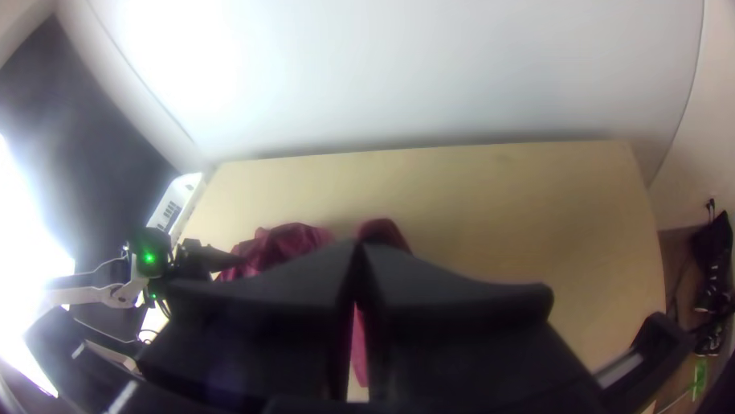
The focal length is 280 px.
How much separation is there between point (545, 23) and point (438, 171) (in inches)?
14.88

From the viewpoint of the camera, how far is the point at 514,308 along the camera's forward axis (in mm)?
39

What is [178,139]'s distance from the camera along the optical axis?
1.155 m

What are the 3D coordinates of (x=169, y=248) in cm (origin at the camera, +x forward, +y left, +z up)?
(38.3, 33.6, -8.3)

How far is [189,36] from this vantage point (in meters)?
0.577

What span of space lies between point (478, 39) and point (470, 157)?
0.794 feet

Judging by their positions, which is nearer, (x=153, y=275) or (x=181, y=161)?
(x=153, y=275)

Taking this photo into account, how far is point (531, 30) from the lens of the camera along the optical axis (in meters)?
0.378

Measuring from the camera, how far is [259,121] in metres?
0.843

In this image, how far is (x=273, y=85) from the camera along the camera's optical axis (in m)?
0.686

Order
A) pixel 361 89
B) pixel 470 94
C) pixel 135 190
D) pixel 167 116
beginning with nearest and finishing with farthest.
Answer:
pixel 470 94, pixel 361 89, pixel 167 116, pixel 135 190

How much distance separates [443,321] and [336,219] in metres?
0.530

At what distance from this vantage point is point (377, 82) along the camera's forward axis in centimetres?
60.0

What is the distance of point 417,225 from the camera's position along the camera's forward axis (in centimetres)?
49.0

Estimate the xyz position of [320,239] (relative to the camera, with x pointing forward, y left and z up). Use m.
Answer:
(0.536, 0.091, -0.064)

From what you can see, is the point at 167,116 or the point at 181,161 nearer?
the point at 167,116

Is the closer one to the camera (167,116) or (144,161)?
(167,116)

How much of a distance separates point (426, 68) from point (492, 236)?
37.3 centimetres

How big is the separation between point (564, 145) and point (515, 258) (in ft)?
0.877

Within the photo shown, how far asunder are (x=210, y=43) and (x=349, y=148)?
542 millimetres

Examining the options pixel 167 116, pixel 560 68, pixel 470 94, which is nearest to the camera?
pixel 560 68

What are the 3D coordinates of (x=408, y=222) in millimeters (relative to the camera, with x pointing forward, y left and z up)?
(500, -74, -28)

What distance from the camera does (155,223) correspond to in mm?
998
